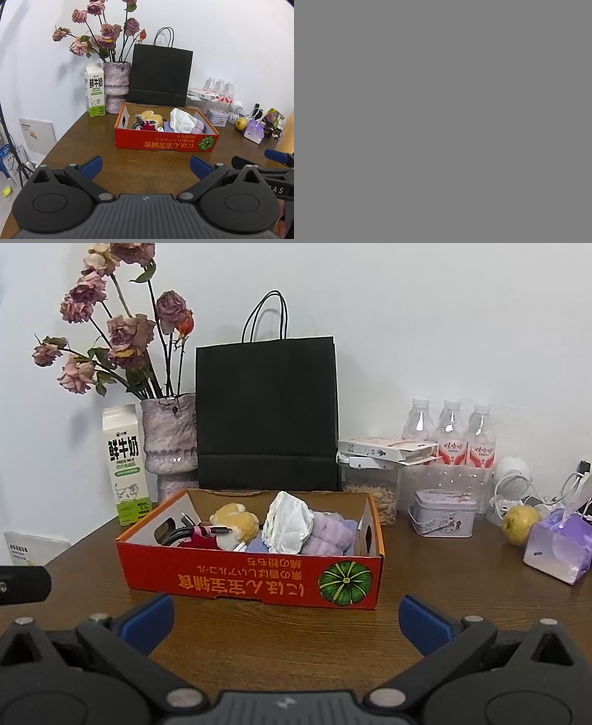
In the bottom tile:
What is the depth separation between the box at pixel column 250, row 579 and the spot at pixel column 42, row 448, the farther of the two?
45.3 cm
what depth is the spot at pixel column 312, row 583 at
37.0 cm
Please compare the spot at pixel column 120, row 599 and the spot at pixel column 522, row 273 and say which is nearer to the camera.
the spot at pixel column 120, row 599
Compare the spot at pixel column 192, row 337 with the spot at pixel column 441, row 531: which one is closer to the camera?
the spot at pixel column 441, row 531
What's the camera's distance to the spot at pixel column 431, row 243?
52.7 cm
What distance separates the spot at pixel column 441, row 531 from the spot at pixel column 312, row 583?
29.3 cm
